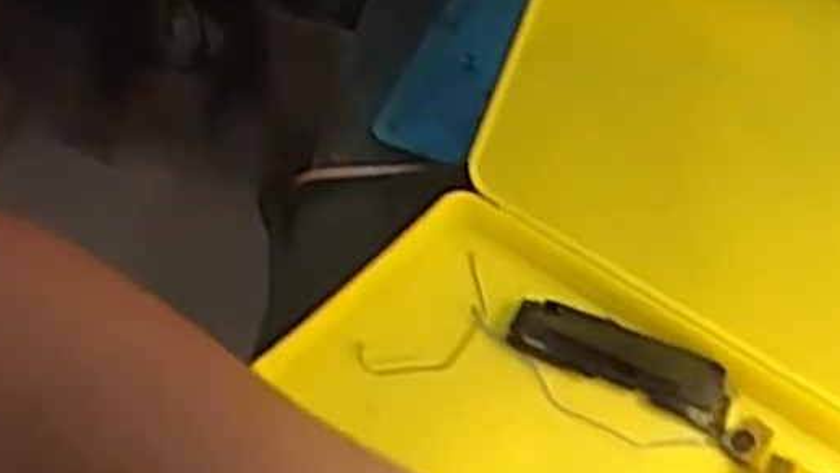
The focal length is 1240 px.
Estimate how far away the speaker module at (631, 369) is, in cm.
36.1
